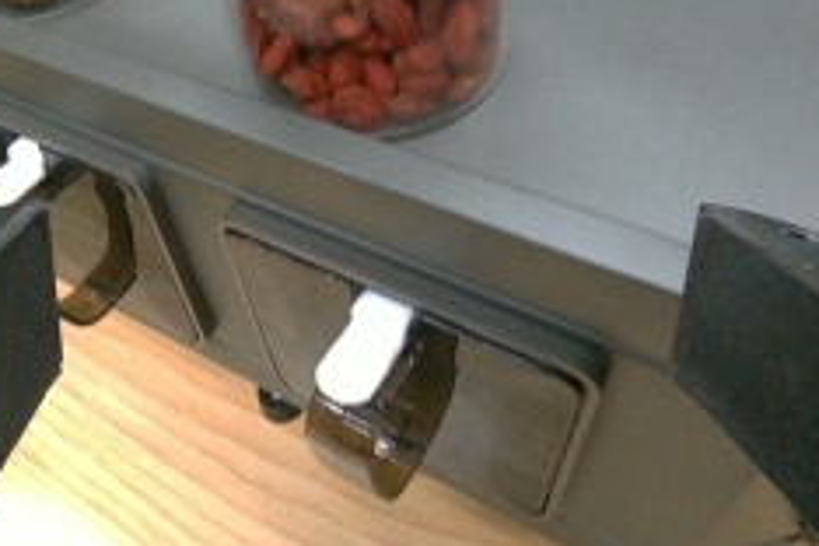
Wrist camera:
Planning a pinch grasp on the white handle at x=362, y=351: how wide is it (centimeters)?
1.2
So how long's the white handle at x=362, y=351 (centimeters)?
2.4
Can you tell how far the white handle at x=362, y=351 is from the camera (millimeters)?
152
